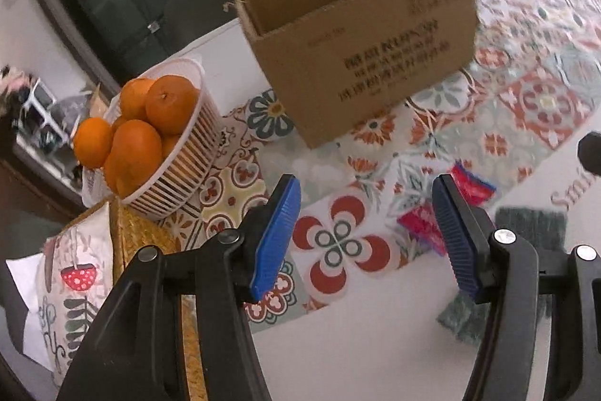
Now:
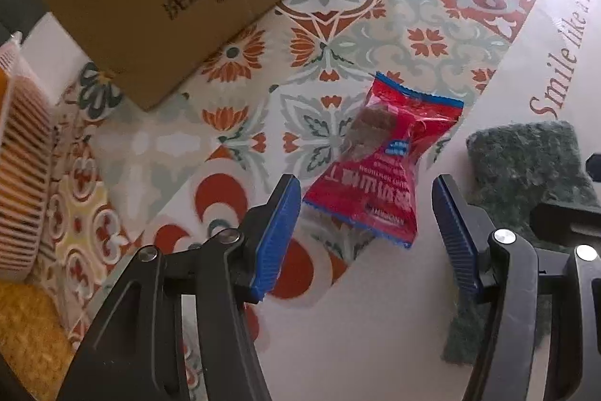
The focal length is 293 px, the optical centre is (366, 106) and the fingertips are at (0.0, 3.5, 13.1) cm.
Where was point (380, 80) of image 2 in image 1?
[458, 164]
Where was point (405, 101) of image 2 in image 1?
[467, 180]
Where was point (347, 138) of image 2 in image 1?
[430, 194]
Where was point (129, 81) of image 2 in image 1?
[307, 132]
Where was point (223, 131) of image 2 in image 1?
[359, 172]
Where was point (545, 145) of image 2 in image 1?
[539, 224]
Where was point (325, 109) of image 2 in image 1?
[422, 174]
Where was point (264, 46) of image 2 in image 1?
[394, 127]
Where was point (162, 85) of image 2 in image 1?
[325, 136]
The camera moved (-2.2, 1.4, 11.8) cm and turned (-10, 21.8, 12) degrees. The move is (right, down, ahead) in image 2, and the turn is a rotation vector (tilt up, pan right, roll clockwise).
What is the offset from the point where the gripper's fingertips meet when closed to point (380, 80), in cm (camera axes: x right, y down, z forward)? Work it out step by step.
Same point in image 1: (458, 164)
Lens distortion: too large to triangulate
Depth by eye ~ 15.5 cm
Right of the camera = (x - centre x) * depth / focal length = (380 - 366) * 15.5 / 293 = 0.7 cm
Down from the camera = (y - centre y) * depth / focal length = (80 - 106) * 15.5 / 293 = -1.4 cm
Offset = (right, down, depth) - fingertips = (0.7, -1.4, 15.5) - (0.0, 3.5, 13.1) = (0.7, -4.9, 2.4) cm
Would closing now pinch that exact spot? no
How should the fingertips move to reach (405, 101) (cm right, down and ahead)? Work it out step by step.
Same point in image 1: (467, 180)
Lens distortion: too large to triangulate
Depth by eye ~ 14.3 cm
Right of the camera = (x - centre x) * depth / focal length = (405 - 366) * 14.3 / 293 = 1.9 cm
Down from the camera = (y - centre y) * depth / focal length = (101 - 106) * 14.3 / 293 = -0.2 cm
Offset = (right, down, depth) - fingertips = (1.9, -0.2, 14.3) - (0.0, 3.5, 13.1) = (1.9, -3.7, 1.2) cm
Would closing now pinch that exact spot? no
